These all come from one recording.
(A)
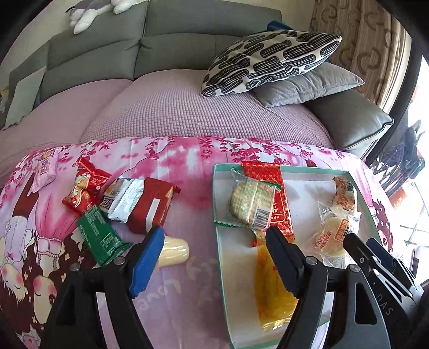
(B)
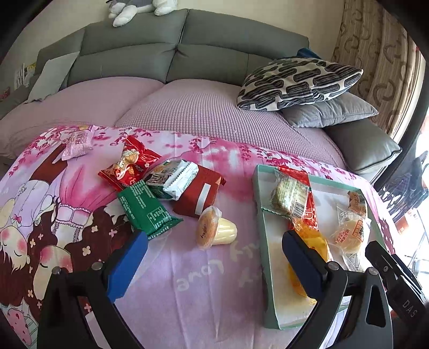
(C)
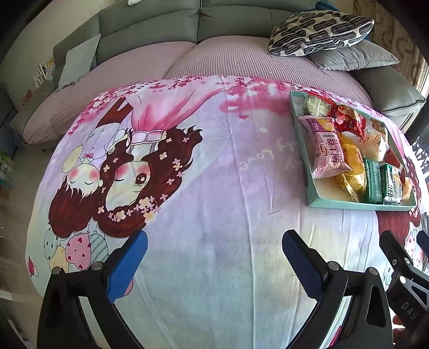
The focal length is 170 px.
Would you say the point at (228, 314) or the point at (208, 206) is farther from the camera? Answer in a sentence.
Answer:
Ranking the point at (228, 314) and the point at (208, 206) by depth, the farther comes out as the point at (208, 206).
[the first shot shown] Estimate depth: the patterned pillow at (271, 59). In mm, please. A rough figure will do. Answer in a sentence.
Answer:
Measured from the camera, the patterned pillow at (271, 59) is 303 mm away.
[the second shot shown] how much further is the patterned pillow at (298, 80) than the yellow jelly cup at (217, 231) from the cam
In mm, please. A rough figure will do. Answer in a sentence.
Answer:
The depth gap between the yellow jelly cup at (217, 231) and the farther patterned pillow at (298, 80) is 195 mm.
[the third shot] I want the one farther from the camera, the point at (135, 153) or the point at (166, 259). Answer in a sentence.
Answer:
Comparing the point at (166, 259) and the point at (135, 153), the more distant object is the point at (135, 153).
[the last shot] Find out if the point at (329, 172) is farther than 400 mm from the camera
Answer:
no
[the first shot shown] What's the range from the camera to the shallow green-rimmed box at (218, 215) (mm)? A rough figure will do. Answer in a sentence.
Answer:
The camera sees the shallow green-rimmed box at (218, 215) at a depth of 180 mm.
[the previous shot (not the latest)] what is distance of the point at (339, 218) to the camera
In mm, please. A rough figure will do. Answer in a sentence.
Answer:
The distance between the lens and the point at (339, 218) is 213 mm.
